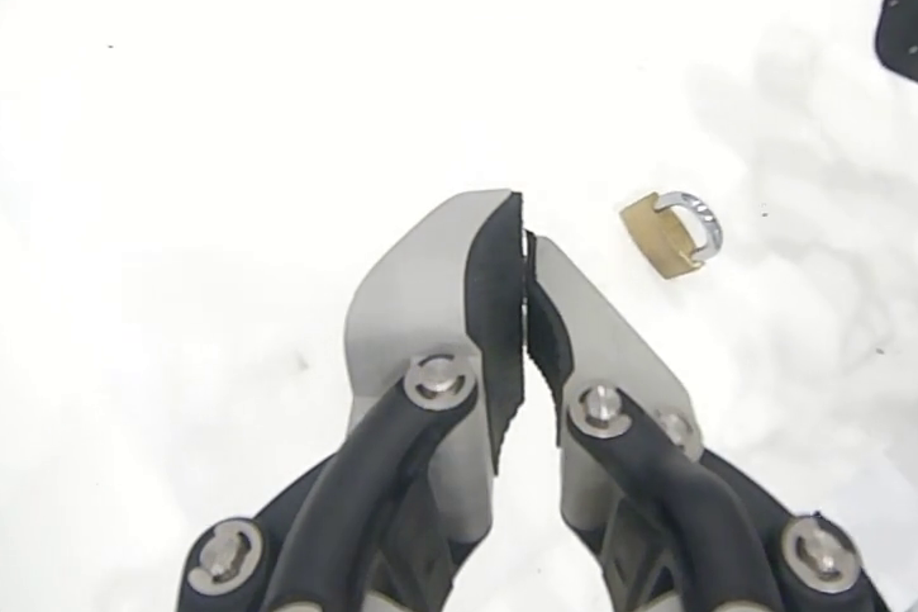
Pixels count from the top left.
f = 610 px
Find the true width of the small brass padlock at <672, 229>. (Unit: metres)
Somewhere near 0.044 m.
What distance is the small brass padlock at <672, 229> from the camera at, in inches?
I'd estimate 12.5 in.
